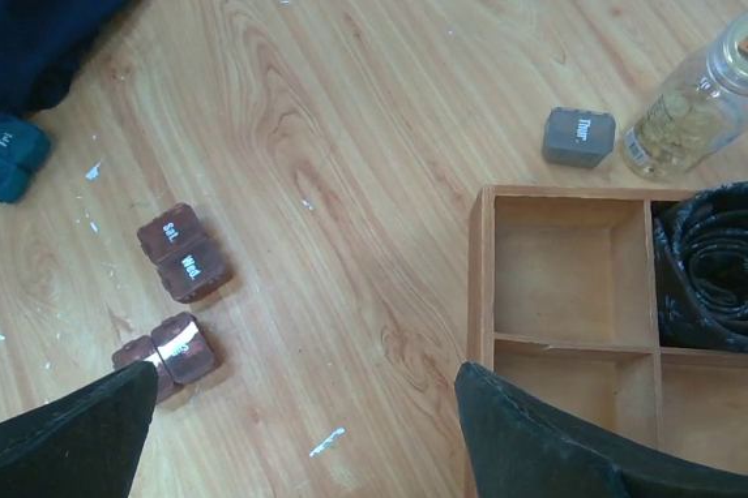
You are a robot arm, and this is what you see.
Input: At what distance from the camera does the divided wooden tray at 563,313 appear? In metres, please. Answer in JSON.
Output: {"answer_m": 0.312}
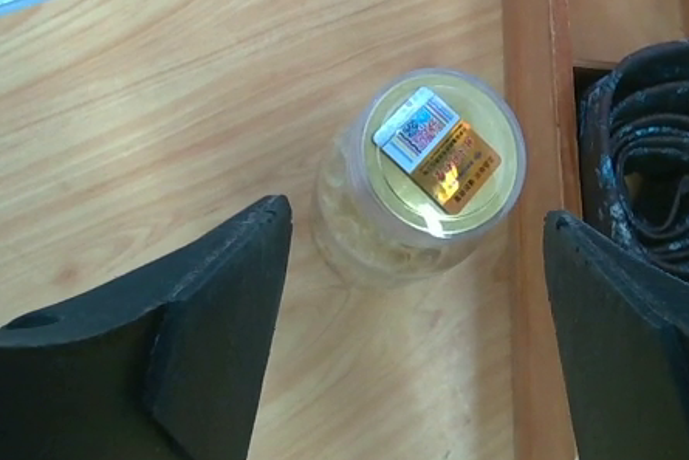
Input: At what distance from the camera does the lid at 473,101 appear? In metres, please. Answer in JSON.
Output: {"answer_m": 0.139}
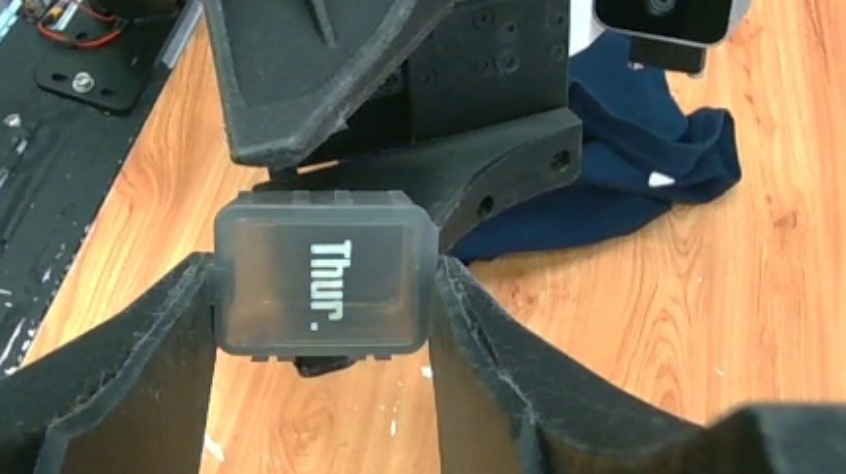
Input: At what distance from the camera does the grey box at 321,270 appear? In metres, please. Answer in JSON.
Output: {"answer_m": 0.134}
